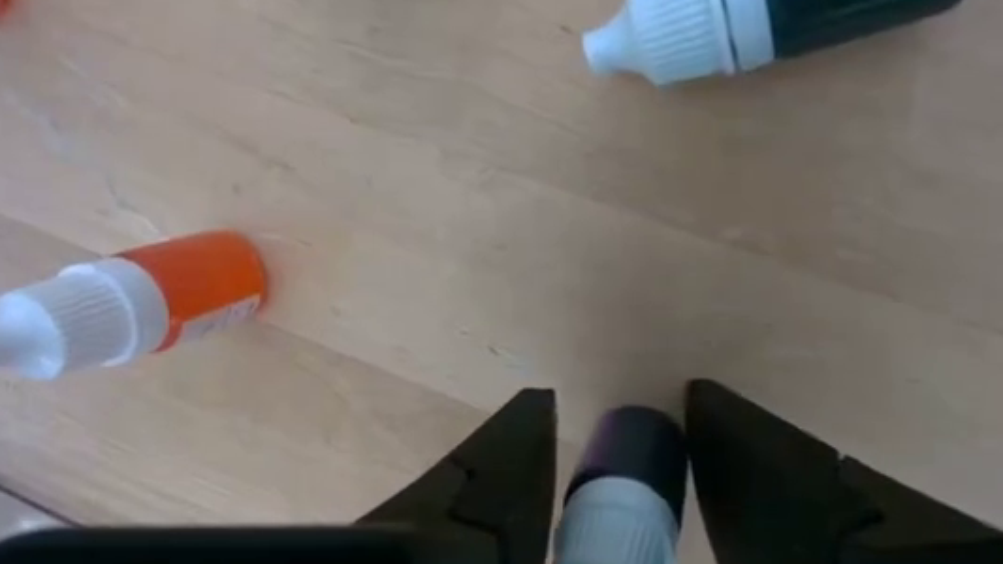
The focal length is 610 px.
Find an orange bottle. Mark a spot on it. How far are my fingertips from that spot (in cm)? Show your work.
Where the fingertips would meet: at (623, 402), depth ≈ 10.9 cm
Orange bottle: at (138, 305), depth ≈ 10.2 cm
Forward = object depth - fingertip depth = 10.2 - 10.9 = -0.7 cm
Right of the fingertips ≈ -8.3 cm
Down from the fingertips ≈ -1.7 cm
Distance = √(forward² + right² + down²) = √((-0.7)² + (-8.3)² + (-1.7)²) = 8.5 cm
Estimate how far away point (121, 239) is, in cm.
13.9
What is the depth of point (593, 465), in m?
0.091
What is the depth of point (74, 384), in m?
0.156
